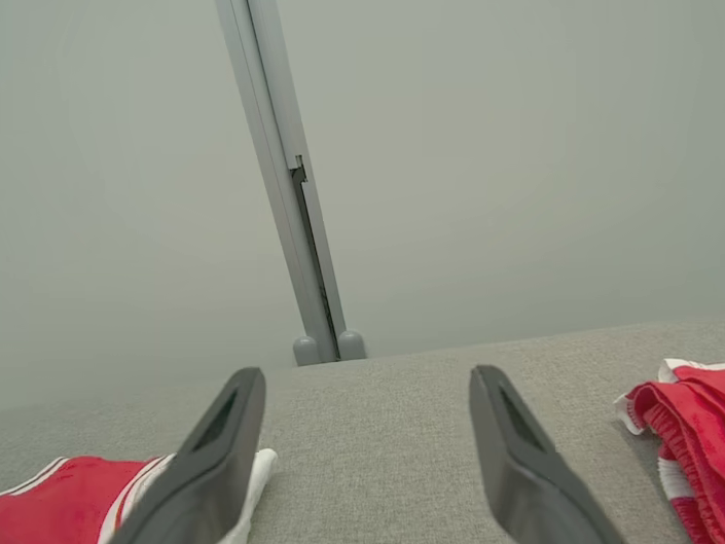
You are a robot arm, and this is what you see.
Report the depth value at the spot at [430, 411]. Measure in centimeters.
32.7 cm.
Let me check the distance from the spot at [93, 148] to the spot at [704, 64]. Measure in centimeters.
76.7 cm.
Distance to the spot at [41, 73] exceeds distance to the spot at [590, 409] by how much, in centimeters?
36.7 cm.
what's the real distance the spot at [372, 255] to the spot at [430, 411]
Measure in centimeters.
41.3 cm.
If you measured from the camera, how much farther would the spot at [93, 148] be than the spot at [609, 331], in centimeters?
28.4 cm.
